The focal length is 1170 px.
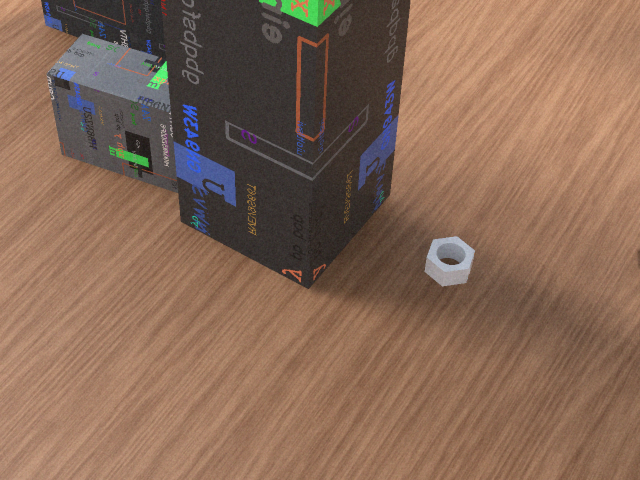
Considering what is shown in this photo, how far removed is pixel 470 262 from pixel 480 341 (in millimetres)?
37

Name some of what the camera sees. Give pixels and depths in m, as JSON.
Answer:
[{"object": "box", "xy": [115, 110], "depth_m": 0.526}]

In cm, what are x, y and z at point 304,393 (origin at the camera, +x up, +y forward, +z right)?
(-6.3, 47.9, -0.6)

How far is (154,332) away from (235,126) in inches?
3.80

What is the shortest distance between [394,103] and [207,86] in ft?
0.287

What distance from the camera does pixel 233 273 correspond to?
52.0 cm

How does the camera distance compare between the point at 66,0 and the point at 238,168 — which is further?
the point at 66,0

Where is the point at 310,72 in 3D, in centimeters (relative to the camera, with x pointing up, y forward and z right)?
(6.0, 42.3, -0.3)

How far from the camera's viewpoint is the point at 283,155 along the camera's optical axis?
0.464 metres

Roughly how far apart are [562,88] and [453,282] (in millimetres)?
150

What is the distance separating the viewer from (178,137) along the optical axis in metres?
0.497

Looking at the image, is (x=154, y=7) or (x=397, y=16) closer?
(x=397, y=16)

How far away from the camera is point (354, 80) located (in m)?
0.456

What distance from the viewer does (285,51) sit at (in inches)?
16.69

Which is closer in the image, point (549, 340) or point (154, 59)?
point (549, 340)

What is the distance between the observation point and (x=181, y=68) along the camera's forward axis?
0.465 meters

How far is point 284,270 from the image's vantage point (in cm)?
51.6

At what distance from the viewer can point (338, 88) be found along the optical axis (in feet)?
1.462
